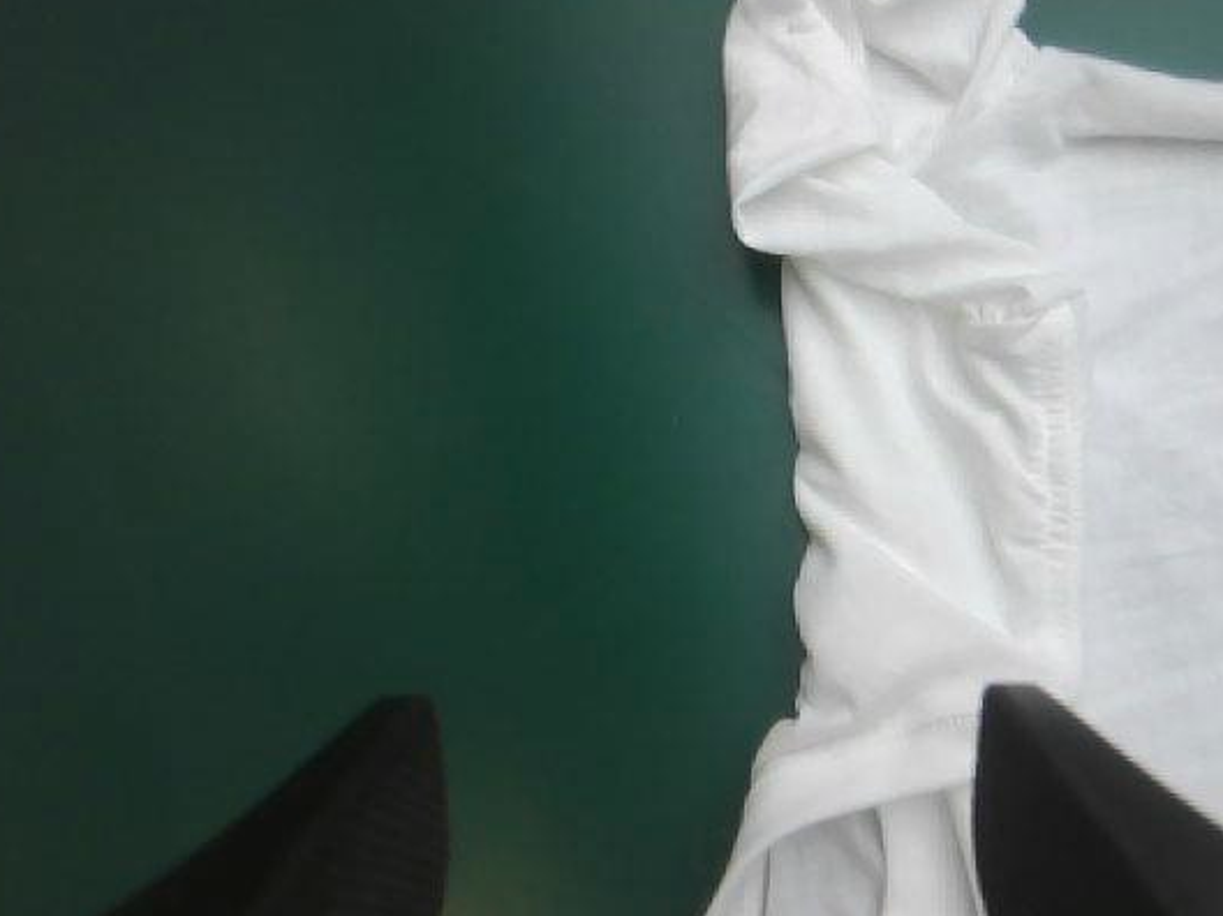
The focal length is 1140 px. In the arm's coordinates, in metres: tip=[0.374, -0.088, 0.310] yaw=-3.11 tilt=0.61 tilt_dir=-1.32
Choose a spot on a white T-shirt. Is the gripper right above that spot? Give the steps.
White T-shirt: at (1115, 313)
Going straight down, the gripper lands at: (821, 747)
Offset right in the picture ~ 0.094 m
Offset up in the picture ~ 0.125 m
Picture right, in the arm's axes = (cos(yaw), sin(yaw)) = (cos(-3.11), sin(-3.11)) = (-1.000, -0.032)
Picture up, in the arm's axes = (-sin(yaw), cos(yaw)) = (0.032, -1.000)
Move = offset right * picture right + offset up * picture up = 0.094 * (-1.000, -0.032) + 0.125 * (0.032, -1.000) = (-0.090, -0.128) m
Goal = tip + move = (0.374, -0.088) + (-0.090, -0.128) = (0.284, -0.216) m
Length of the move = sqrt((-0.090)**2 + (-0.128)**2) = 0.156 m
Lined up (within 0.02 m)? 0.156 >= 0.02, so no
